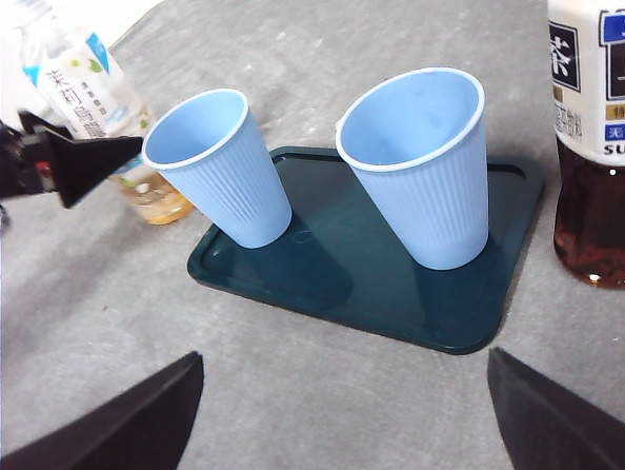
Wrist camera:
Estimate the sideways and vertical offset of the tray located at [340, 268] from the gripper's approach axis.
0.004 m to the left / 0.070 m down.
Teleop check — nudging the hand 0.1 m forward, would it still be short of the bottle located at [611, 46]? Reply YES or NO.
NO.
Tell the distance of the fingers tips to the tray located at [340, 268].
0.237 m.
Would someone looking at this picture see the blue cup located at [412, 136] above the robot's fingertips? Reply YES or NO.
YES.
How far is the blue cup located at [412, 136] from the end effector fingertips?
0.223 m.
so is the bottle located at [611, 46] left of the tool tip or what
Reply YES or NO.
NO.
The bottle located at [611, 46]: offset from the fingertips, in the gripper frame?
0.094 m to the right / 0.079 m up / 0.080 m forward.
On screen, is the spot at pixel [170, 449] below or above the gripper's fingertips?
Below.
